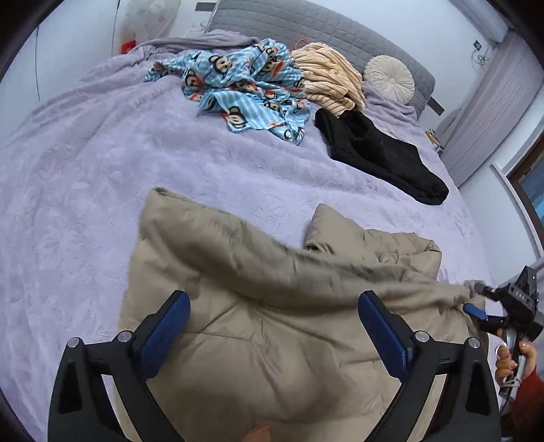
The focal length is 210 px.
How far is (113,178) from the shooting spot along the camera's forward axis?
223 millimetres

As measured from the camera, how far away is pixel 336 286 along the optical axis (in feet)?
0.56

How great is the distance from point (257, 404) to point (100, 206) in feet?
0.90

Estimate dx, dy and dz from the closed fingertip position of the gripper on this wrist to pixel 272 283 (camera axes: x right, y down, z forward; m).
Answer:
(-0.001, 0.004, 0.026)

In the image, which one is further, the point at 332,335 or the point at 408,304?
the point at 408,304

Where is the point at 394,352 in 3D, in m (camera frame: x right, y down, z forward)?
(0.046, 0.046, 0.062)

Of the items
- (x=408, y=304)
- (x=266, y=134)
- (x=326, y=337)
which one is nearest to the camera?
(x=326, y=337)

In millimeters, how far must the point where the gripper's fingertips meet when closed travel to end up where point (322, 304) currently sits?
63

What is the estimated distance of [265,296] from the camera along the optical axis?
0.557 ft

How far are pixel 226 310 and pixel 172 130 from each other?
0.30m

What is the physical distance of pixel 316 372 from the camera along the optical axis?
151 mm

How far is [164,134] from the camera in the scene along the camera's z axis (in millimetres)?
289

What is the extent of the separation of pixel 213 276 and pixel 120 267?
0.361 feet

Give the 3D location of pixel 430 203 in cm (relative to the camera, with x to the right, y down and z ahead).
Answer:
(46.7, -8.6, 50.2)

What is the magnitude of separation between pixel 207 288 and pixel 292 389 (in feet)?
0.37

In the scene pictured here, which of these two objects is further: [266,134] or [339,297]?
[266,134]

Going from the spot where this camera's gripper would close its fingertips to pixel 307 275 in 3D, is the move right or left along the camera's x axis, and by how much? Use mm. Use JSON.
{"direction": "right", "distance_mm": 26}

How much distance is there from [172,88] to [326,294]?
543 mm

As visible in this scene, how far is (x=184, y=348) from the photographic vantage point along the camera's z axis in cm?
13.1

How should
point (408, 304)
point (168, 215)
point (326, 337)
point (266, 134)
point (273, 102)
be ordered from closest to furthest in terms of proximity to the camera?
point (168, 215) → point (326, 337) → point (408, 304) → point (266, 134) → point (273, 102)

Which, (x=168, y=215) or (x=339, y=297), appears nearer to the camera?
(x=168, y=215)

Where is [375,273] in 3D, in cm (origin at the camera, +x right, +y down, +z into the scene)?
(10.1, 4.0, 19.1)

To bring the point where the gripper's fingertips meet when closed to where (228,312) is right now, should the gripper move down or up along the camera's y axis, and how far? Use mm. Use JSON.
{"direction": "down", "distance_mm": 32}

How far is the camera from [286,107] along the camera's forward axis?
0.40m

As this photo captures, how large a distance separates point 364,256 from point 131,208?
0.28 meters

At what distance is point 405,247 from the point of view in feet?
0.91

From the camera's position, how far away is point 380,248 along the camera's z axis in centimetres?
26.3
